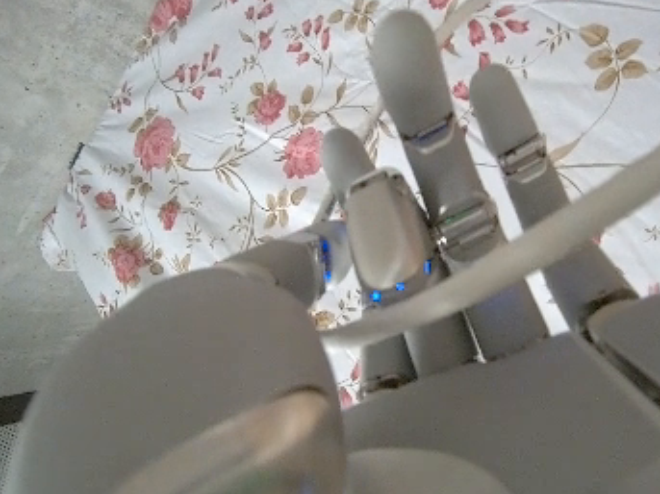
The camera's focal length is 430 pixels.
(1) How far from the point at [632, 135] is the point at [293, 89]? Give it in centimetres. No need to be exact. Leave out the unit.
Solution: 39
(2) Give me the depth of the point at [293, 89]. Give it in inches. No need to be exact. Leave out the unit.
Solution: 22
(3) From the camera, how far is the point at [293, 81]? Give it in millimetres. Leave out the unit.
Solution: 559
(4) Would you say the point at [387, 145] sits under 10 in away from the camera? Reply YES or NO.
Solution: NO
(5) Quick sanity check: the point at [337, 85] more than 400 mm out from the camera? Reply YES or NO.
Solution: YES
